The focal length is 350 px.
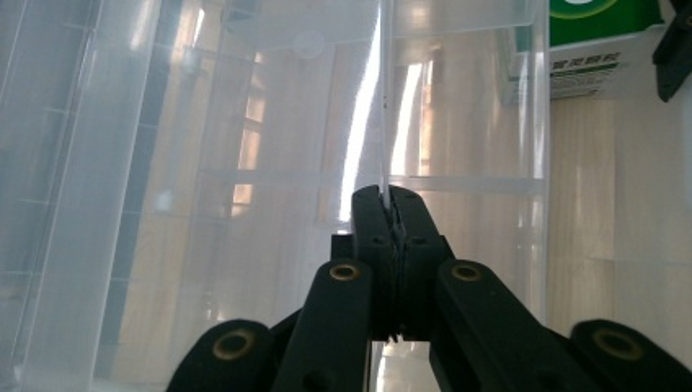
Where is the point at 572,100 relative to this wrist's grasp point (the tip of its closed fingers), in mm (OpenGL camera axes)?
(165, 80, -159)

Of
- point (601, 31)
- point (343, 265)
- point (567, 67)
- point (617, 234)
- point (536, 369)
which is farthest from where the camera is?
point (617, 234)

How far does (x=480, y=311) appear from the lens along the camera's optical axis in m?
0.061

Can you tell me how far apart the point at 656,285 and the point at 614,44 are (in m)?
0.161

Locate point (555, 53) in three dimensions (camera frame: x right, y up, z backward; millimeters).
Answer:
(128, 86, -213)

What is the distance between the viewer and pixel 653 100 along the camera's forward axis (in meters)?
0.234

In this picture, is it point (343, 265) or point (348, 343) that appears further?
point (343, 265)

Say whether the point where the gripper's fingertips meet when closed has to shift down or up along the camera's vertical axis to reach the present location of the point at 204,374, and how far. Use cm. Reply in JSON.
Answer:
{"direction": "down", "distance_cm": 1.9}

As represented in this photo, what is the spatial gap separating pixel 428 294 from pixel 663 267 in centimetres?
25.1

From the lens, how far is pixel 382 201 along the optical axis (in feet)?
0.378

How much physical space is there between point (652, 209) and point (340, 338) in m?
0.286

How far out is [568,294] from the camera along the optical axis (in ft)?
0.829

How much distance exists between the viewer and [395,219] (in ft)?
0.313

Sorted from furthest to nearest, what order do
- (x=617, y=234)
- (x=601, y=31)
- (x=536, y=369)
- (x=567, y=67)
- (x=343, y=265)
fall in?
(x=617, y=234) > (x=567, y=67) > (x=601, y=31) > (x=343, y=265) > (x=536, y=369)

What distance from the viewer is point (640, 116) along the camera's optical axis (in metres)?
0.254

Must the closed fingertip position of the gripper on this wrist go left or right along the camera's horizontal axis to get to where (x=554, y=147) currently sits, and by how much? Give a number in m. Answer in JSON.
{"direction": "right", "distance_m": 0.150}

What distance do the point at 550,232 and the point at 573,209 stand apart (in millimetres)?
23

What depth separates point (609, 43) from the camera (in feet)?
0.669

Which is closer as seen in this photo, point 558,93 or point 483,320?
point 483,320

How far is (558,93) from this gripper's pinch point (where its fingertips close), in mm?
229

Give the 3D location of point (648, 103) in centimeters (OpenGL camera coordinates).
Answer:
(20.9, 6.3, -24.1)

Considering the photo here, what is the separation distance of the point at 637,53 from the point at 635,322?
177mm

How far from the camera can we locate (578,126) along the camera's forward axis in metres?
0.267

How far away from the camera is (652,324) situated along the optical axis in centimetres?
23.6

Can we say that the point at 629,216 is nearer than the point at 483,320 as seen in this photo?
No

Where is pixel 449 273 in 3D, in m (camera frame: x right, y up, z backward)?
(0.021, -0.016, -0.072)
